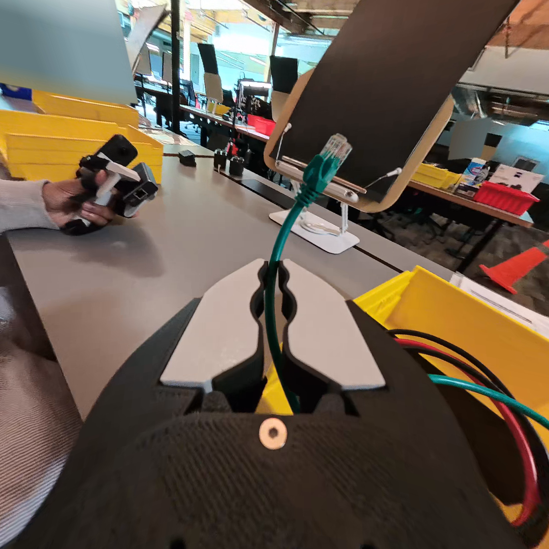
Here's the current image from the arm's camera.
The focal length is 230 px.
the grey table at (178, 237) observed depth (inches): 17.7
the surface at (277, 73) observed depth (inches): 73.5
the white stand at (326, 234) observed depth (inches): 24.2
the yellow bin at (445, 326) observed depth (inches): 12.8
the surface at (307, 300) observed depth (inches): 3.8
the surface at (10, 405) observed depth (inches): 10.1
sensor-to-surface at (548, 81) distance (inches): 181.9
